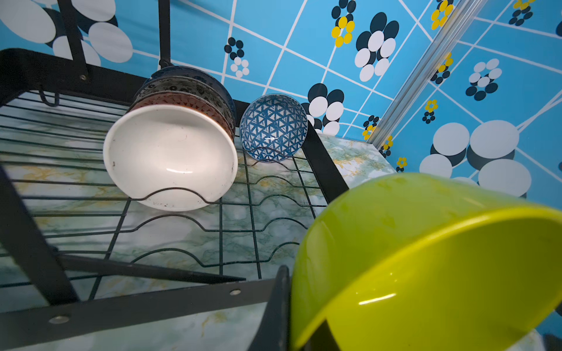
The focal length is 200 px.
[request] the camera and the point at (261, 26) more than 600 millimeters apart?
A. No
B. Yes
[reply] A.
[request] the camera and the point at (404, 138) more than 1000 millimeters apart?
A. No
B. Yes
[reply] A.
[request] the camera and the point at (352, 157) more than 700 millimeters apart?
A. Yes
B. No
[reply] B.
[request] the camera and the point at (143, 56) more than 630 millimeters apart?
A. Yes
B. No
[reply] B.
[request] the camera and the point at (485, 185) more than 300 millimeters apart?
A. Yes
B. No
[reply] A.
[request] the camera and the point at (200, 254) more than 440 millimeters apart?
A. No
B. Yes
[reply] A.
